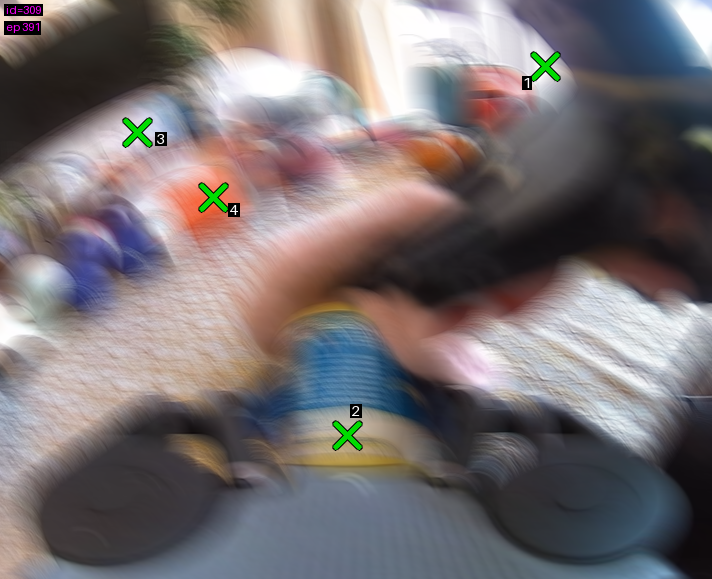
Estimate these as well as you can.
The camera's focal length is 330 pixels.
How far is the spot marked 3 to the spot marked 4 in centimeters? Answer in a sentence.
That's roughly 141.4 cm.
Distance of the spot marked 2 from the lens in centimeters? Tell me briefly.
Looks like 9.8 cm.
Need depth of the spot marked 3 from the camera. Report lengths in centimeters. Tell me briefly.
Somewhere near 125.8 cm.
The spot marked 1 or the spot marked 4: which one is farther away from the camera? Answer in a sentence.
It would be the spot marked 1.
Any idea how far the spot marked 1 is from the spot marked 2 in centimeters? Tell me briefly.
Estimated: 313.6 cm.
